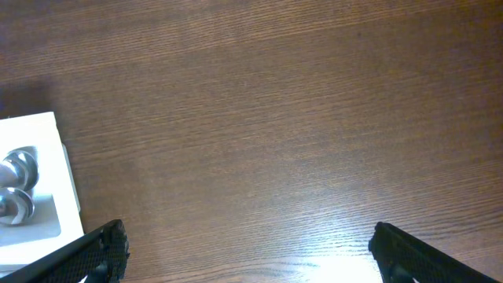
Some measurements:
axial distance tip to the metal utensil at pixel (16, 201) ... 5 inches
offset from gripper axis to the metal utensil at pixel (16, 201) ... Left 9 inches, down 3 inches
